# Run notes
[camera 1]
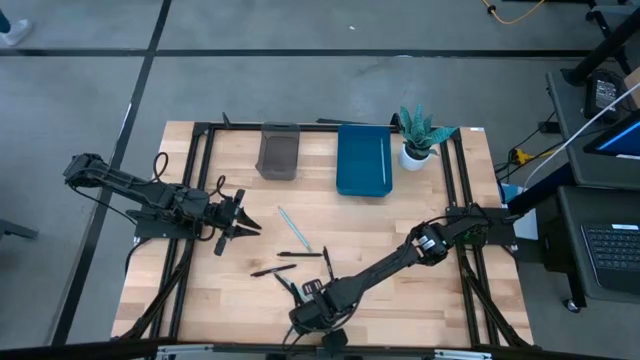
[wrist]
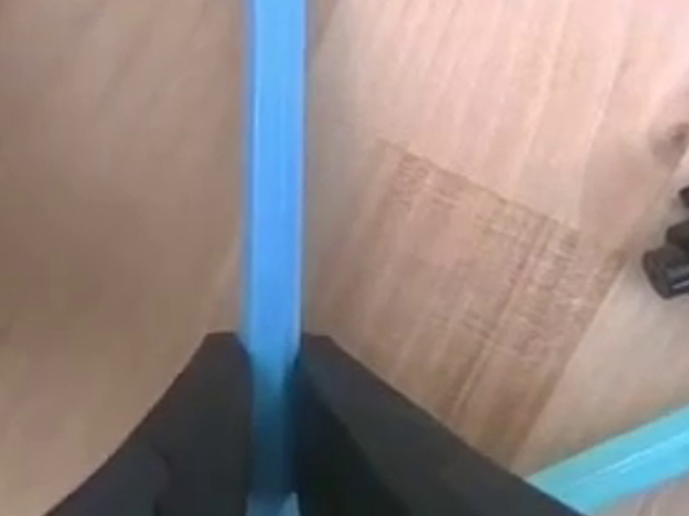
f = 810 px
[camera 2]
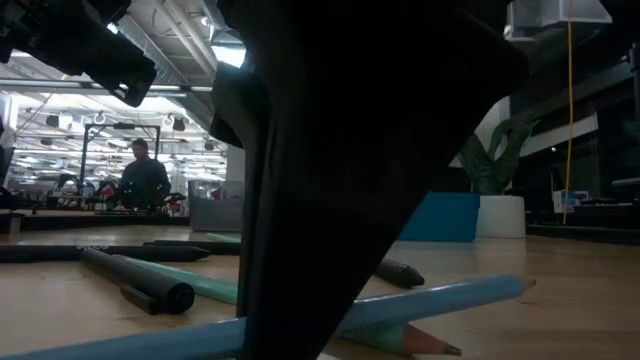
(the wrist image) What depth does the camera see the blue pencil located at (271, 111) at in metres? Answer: 0.101 m
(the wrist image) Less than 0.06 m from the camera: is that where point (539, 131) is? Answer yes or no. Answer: no
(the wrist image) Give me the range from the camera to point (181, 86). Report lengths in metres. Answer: 0.103 m
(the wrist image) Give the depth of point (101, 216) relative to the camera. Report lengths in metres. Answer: 0.104 m
